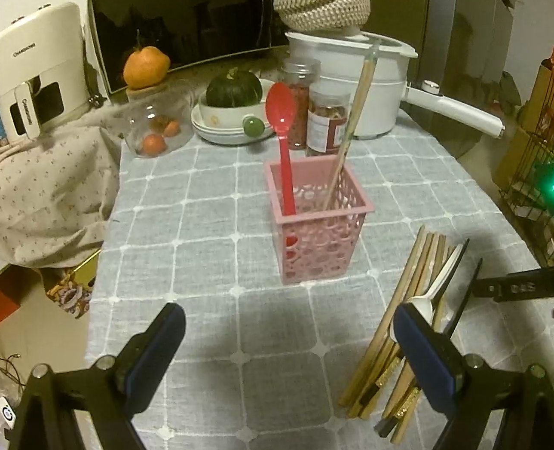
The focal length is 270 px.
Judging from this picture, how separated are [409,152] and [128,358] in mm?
478

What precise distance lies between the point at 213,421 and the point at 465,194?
445 millimetres

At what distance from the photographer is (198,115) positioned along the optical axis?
0.426 m

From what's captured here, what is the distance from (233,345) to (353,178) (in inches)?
7.11

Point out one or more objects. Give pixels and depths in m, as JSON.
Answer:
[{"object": "worktop", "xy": [213, 239], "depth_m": 0.299}, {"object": "pink perforated plastic basket", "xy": [319, 231], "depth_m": 0.205}, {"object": "red plastic spoon", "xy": [282, 135], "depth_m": 0.221}]

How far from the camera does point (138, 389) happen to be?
6.3 centimetres

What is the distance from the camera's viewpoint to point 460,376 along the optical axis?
0.184 feet

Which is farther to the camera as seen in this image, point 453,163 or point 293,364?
point 453,163

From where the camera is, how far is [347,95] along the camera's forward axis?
0.313 metres

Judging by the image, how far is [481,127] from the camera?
348mm

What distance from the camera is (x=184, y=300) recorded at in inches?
9.73

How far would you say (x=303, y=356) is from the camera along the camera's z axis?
208 millimetres

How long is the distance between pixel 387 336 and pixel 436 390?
0.531 ft

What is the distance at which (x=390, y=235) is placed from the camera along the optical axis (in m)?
0.296

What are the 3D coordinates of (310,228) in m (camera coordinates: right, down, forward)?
(0.025, 0.003, 0.200)

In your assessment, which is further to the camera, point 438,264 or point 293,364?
point 438,264

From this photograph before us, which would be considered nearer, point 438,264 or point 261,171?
point 438,264

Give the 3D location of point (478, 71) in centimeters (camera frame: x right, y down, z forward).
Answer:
(63.6, -50.5, 55.3)
